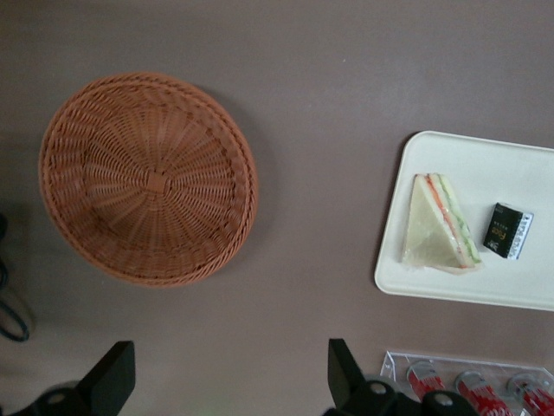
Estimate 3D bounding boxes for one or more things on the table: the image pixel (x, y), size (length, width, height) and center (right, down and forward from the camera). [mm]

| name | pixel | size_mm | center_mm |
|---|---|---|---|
| brown wicker basket | [147, 177] | [280, 280, 57] | [-171, -34, 476] |

